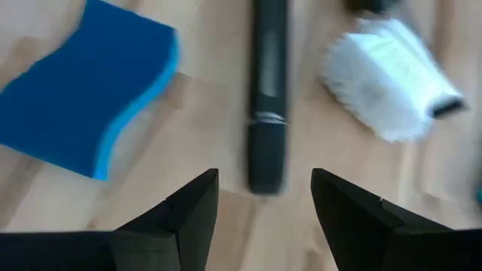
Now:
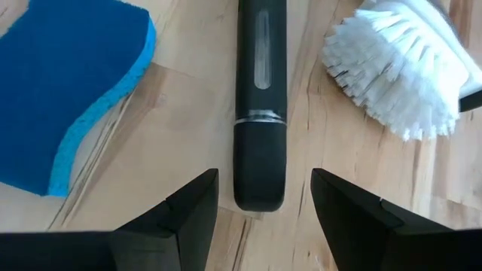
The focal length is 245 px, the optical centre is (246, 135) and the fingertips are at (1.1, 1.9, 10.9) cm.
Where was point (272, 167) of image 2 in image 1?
[277, 160]
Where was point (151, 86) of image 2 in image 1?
[176, 91]
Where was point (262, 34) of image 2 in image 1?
[270, 50]
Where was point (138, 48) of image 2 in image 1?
[166, 60]
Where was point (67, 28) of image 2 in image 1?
[109, 44]
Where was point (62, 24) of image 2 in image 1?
[104, 40]
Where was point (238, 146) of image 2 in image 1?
[250, 142]
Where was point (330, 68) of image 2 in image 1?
[327, 80]
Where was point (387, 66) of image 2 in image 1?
[374, 81]
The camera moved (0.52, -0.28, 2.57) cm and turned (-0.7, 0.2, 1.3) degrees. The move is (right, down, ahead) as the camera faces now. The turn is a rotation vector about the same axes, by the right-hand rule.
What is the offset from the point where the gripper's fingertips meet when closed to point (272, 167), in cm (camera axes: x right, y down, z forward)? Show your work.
In image 1: (277, 160)
Lens distortion: small, but the parallax is too slight for a reliable depth
Depth ≈ 11.0 cm
Right of the camera = (x - centre x) * depth / focal length = (272 - 246) * 11.0 / 245 = 1.2 cm
Down from the camera = (y - centre y) * depth / focal length = (167 - 135) * 11.0 / 245 = 1.4 cm
Offset = (right, down, depth) - fingertips = (1.2, 1.4, 11.0) - (1.1, 1.9, 10.9) = (0.1, -0.5, 0.1) cm
Between the fingers? yes
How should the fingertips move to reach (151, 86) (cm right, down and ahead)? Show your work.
In image 1: (176, 91)
Lens distortion: small
Without the rotation = (176, 91) rotated by (0.7, -0.2, -1.3) degrees = (174, 89)
Disparity in x = 174 - 151 = 23 px
Pixels from centre = 174 - 246 = -72 px
Depth = (focal length * move right - pixels from centre * move ahead) / disparity = (245 * 0.52 - (-72) * 2.57) / 23 = (127.4 - (-185.04)) / 23 = 312.44 / 23 = 13.6 cm
Right of the camera = (x - centre x) * depth / focal length = (151 - 246) * 13.6 / 245 = -5.3 cm
Down from the camera = (y - centre y) * depth / focal length = (86 - 135) * 13.6 / 245 = -2.7 cm
Offset = (right, down, depth) - fingertips = (-5.3, -2.7, 13.6) - (1.1, 1.9, 10.9) = (-6.4, -4.6, 2.7) cm
Between the fingers? no
